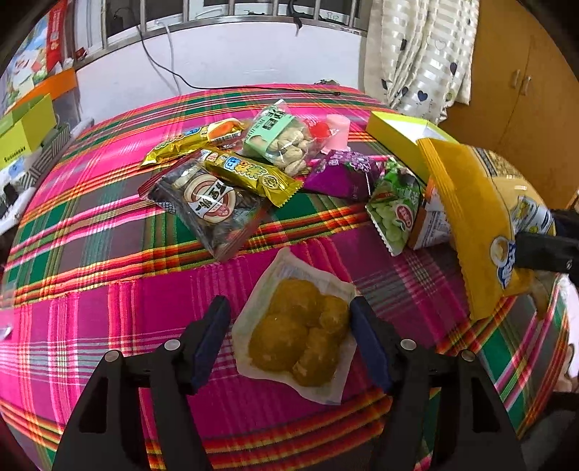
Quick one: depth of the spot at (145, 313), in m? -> ~0.113m
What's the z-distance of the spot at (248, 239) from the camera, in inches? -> ~6.0in
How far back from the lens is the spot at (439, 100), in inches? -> ~24.8in
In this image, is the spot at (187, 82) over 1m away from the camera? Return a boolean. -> false
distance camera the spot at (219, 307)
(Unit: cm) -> ~10.1cm
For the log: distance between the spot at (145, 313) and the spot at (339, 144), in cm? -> ~24.3cm
